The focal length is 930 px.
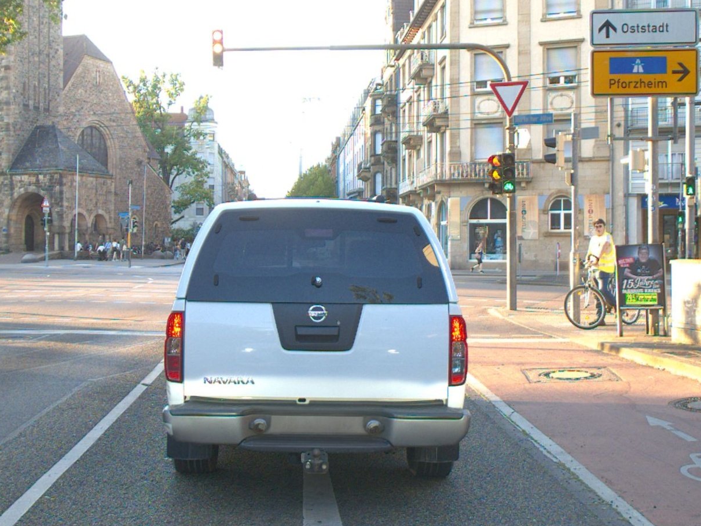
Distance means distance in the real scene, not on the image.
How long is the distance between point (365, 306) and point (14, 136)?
251ft

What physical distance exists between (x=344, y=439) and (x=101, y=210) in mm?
76134

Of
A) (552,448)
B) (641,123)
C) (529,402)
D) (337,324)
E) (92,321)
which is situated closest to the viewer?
(337,324)

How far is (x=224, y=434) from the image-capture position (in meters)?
5.11

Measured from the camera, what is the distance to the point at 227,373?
5.22 metres

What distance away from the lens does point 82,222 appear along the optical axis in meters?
76.8

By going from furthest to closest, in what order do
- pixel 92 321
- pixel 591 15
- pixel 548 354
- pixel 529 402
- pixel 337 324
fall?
pixel 92 321 → pixel 591 15 → pixel 548 354 → pixel 529 402 → pixel 337 324

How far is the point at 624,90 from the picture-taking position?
43.3 ft

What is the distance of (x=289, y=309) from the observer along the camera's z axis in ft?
17.2

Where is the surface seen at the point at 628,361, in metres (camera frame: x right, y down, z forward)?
(3.31, 1.12, 11.25)

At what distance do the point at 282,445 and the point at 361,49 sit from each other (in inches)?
647

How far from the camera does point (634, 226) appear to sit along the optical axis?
48466 mm

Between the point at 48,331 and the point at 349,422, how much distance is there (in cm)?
1105

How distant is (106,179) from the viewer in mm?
78992

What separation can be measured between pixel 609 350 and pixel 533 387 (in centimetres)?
297

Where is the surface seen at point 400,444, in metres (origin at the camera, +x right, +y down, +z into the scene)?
(0.28, 0.97, 5.27)

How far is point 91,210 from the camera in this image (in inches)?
3027

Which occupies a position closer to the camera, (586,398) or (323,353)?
(323,353)

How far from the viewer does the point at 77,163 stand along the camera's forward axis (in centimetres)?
7626

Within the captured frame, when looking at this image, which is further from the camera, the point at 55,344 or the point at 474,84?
the point at 474,84

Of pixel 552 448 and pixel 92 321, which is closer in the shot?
pixel 552 448

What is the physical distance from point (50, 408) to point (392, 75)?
72.5 metres

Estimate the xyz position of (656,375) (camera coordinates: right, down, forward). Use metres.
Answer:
(3.31, 1.15, 10.24)
